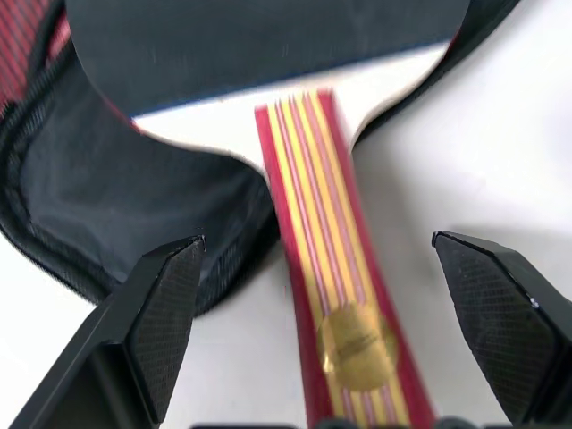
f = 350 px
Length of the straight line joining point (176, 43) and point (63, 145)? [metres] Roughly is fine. ~0.06 m
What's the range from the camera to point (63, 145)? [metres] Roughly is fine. ~0.15 m
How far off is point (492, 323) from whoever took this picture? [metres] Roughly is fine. ~0.08 m
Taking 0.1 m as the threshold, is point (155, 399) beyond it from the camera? No
